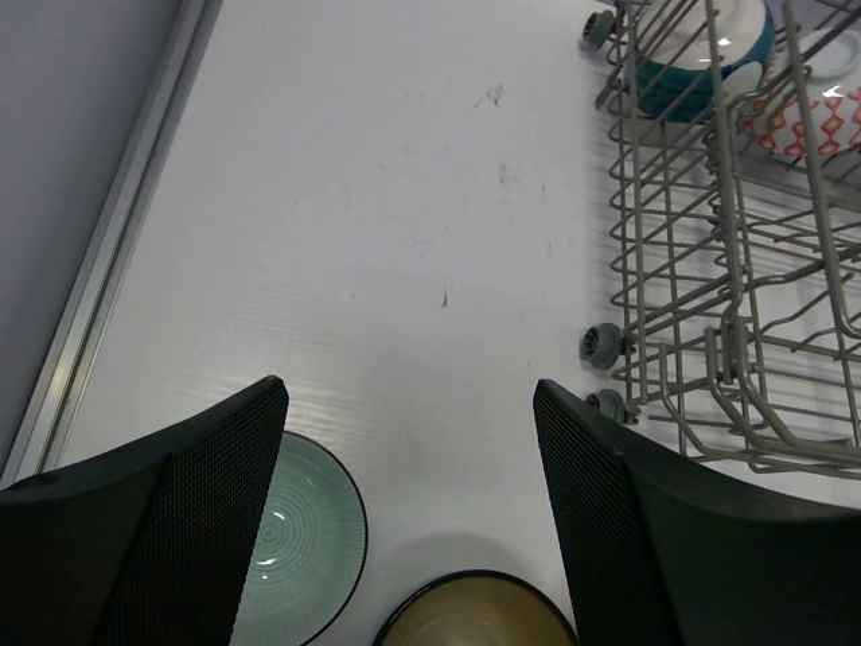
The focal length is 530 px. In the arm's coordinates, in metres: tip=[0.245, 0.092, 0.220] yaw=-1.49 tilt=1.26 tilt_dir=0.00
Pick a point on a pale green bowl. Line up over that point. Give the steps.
Pale green bowl: pixel (310, 532)
Spot straight below the gripper: (339, 467)
Gap right in the image: about -0.017 m
Gap up in the image: about -0.040 m
Image right, in the arm's axes = (cos(yaw), sin(yaw)) = (cos(-1.49), sin(-1.49)) = (0.081, -0.997)
Image up, in the arm's axes = (-sin(yaw), cos(yaw)) = (0.997, 0.081)
Move = gap right * image right + gap up * image up = -0.017 * (0.081, -0.997) + (-0.040) * (0.997, 0.081) = (-0.041, 0.014) m
New position = tip + move = (0.245, 0.092) + (-0.041, 0.014) = (0.204, 0.106) m
Length of the move = sqrt((-0.041)^2 + 0.014^2) = 0.043 m
Lined up before moving (within 0.02 m)? 0.043 >= 0.02, so no
